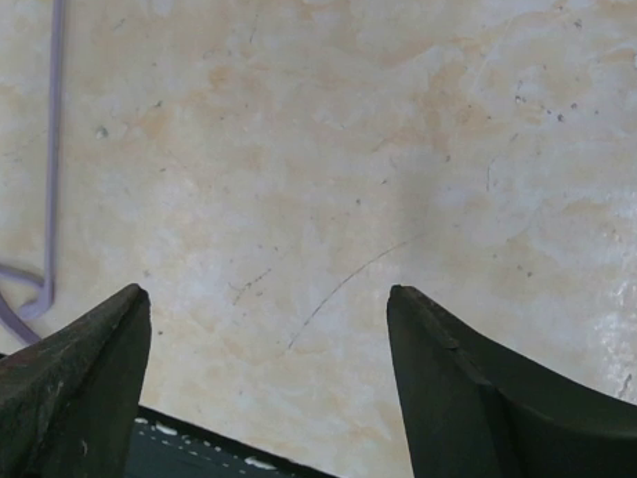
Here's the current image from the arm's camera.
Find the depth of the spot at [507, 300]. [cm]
30.4 centimeters
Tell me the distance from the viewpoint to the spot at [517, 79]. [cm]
28.6 centimeters
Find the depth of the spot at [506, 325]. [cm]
30.6 centimeters
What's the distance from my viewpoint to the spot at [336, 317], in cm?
33.1 centimeters
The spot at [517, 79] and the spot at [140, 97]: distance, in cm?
20.8 centimeters
